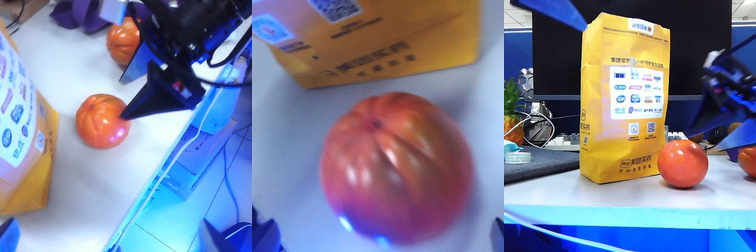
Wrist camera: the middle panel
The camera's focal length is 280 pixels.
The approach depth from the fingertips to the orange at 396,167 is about 2.1 centimeters.
